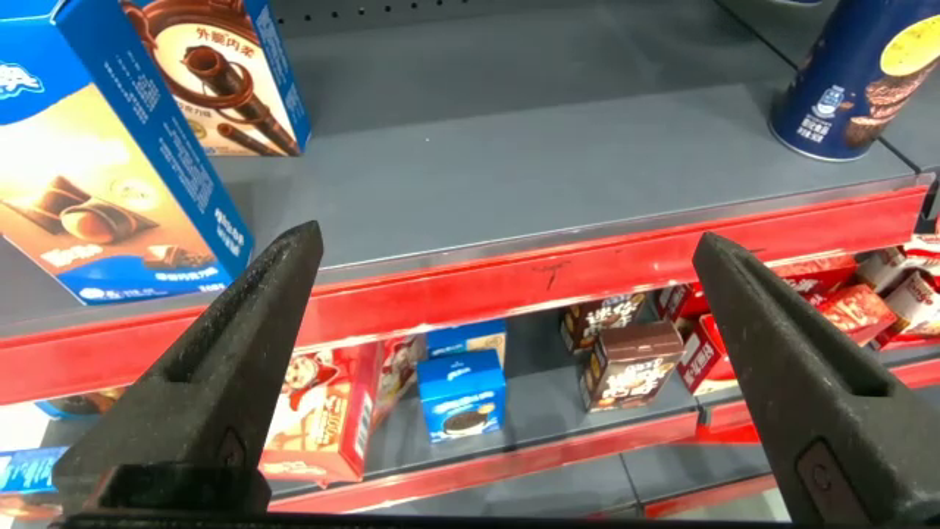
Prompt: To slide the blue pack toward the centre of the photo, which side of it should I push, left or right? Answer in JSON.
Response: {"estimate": "left"}

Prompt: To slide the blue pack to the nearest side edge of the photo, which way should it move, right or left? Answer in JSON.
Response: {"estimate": "left"}

